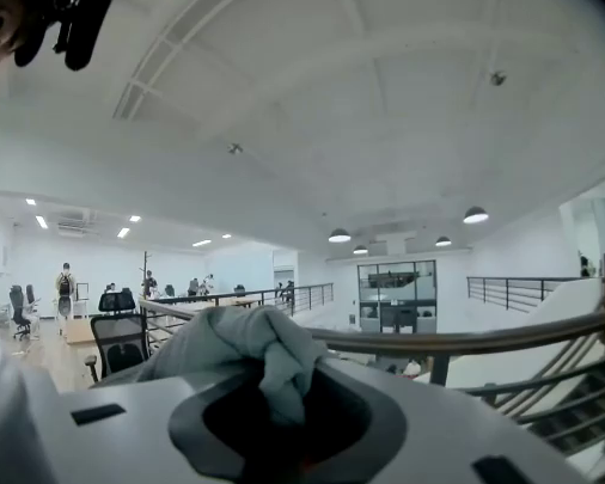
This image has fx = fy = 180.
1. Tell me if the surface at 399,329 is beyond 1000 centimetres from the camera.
no
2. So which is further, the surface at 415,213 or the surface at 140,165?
surface at 415,213
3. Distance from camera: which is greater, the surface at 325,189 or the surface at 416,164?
surface at 325,189
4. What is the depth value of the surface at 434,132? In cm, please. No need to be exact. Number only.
257
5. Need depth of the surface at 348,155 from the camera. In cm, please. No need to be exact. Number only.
334
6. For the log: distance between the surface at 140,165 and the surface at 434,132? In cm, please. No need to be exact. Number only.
459
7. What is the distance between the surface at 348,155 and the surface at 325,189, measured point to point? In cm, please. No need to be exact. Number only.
110
